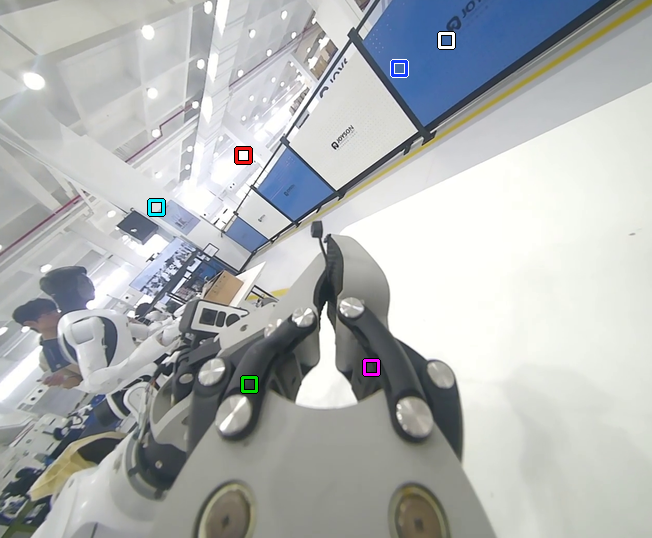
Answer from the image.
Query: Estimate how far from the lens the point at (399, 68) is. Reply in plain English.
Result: That's 1.81m.
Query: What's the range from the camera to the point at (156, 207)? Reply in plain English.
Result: It's about 3.86m away.
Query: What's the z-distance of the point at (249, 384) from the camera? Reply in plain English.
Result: Around 0.07m.
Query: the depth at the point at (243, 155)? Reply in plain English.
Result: It's about 5.42m away.
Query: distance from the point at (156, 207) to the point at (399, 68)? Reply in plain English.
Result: I'd say 3.97m.
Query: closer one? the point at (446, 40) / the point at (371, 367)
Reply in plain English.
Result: The point at (371, 367) is in front.
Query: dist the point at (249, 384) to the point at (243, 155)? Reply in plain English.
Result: About 6.31m apart.
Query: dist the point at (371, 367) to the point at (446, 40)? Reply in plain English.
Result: Roughly 2.45m in a straight line.
